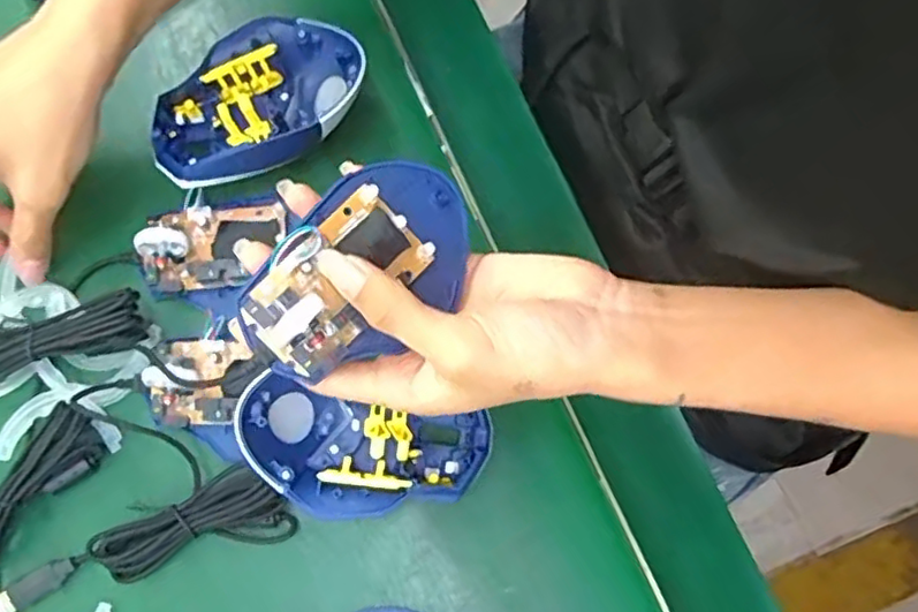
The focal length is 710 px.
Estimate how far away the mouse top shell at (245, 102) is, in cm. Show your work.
Endpoints: (172, 182), (339, 27)
Physical size ≈ 12.6 cm
Apparent size = sqrt((339 - 172)^2 + (182 - 27)^2) = 228 px
Depth = focal length * physical size / apparent size = 710 * 12.6 / 228 = 39.2 cm
